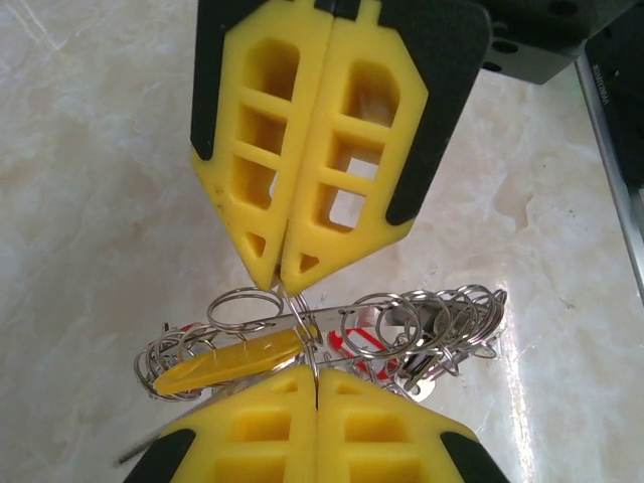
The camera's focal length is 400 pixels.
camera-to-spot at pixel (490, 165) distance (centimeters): 30.9
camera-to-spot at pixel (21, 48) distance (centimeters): 39.3
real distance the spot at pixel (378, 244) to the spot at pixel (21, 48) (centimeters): 48.0
